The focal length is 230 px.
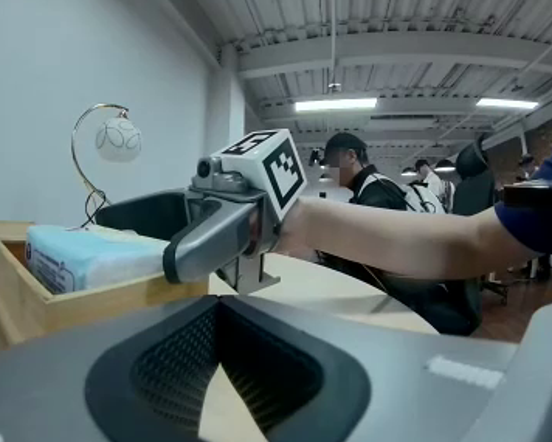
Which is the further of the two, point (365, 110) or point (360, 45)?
point (365, 110)

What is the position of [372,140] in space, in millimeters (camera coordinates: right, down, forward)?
(2126, -1647, 4862)

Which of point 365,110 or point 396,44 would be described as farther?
point 365,110

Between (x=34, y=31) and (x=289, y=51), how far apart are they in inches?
107.42

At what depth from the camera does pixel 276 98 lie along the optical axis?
3.898 metres

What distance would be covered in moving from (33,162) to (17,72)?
1.524 ft

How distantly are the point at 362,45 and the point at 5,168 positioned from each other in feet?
11.376

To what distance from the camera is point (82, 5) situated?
711mm

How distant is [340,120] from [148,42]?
3783 millimetres

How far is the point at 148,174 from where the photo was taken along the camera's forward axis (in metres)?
1.583

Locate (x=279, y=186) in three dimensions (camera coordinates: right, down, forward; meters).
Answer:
(0.004, -0.030, 0.206)

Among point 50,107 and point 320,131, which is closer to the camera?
point 50,107

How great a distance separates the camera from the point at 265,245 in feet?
0.680

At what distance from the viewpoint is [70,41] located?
72.7 cm

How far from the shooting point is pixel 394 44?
2.299 m

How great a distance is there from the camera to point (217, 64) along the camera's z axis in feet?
7.775

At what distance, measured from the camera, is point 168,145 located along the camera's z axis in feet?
5.883
